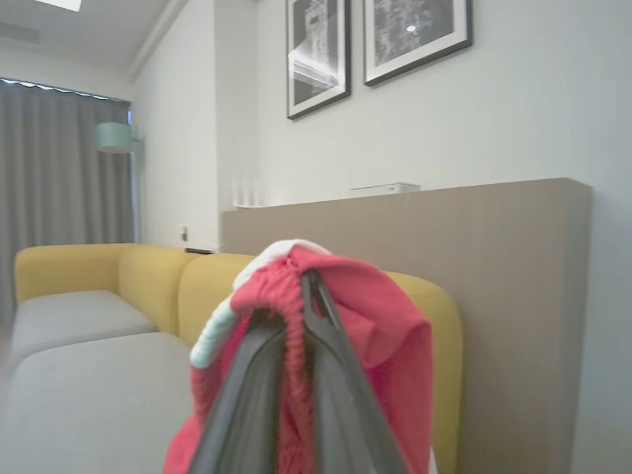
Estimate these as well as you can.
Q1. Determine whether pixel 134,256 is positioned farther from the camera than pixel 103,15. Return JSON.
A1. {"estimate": false}

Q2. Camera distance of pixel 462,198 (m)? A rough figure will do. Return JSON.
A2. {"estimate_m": 0.8}

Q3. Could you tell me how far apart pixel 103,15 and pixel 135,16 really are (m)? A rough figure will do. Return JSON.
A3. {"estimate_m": 0.2}

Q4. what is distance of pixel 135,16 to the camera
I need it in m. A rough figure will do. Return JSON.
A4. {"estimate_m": 2.4}

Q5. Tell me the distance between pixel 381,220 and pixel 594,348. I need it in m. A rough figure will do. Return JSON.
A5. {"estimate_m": 0.6}

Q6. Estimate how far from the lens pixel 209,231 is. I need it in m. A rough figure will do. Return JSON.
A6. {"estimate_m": 1.9}

